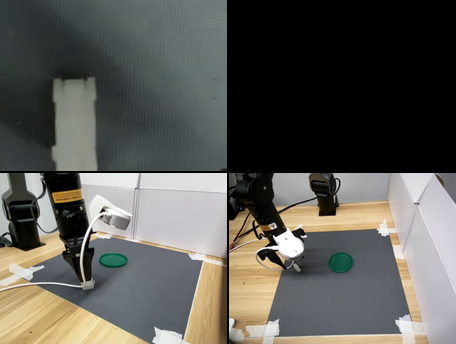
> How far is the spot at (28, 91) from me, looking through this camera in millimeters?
154 millimetres
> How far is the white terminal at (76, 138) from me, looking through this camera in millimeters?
139 millimetres
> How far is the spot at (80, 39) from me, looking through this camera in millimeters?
150 millimetres
